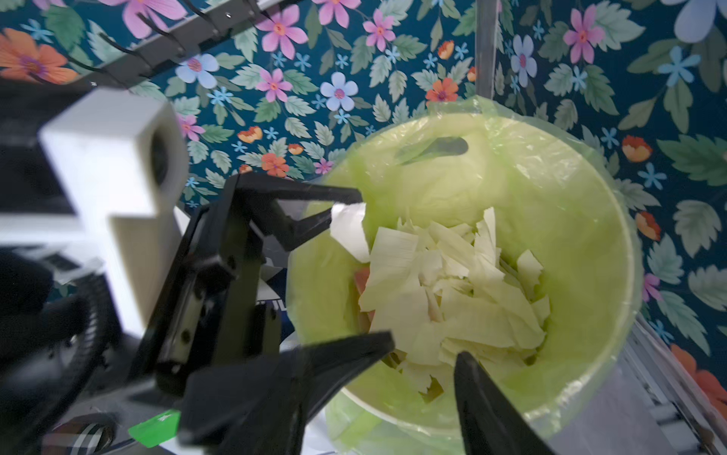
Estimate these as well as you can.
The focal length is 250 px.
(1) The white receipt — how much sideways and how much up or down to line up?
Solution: Left by 2.1 cm, up by 1.1 cm.
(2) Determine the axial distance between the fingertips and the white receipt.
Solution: ~10.0 cm.
